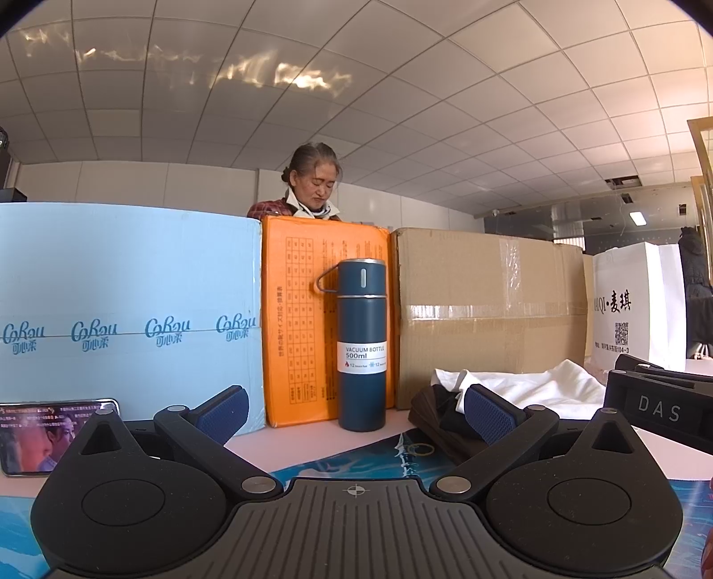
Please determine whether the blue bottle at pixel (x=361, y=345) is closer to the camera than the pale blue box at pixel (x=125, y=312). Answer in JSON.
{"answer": false}
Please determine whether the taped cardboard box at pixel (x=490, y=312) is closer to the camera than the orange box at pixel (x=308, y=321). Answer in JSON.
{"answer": false}
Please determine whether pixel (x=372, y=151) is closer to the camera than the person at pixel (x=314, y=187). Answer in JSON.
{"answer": false}
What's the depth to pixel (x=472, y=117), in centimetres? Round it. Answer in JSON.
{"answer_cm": 248}
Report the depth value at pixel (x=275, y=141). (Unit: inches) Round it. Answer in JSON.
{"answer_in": 114}
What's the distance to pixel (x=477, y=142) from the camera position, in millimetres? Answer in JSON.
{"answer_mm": 2934}
